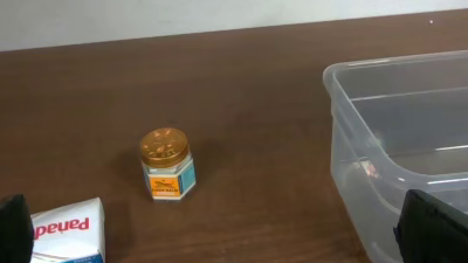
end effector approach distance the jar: 17.4 cm
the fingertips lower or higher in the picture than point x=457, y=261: Higher
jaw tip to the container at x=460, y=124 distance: 31.1 cm
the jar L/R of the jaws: Left
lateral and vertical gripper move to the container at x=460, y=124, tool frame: 20.8 cm to the right, 10.7 cm down
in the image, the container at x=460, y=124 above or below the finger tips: Above
